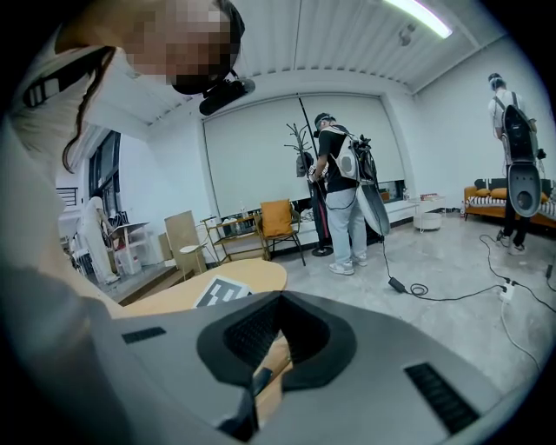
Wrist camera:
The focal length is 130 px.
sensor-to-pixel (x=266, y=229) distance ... 1.60 m.
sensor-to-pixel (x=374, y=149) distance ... 1.80 m.
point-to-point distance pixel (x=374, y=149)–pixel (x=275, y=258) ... 2.47 m.
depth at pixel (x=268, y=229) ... 1.59 m.
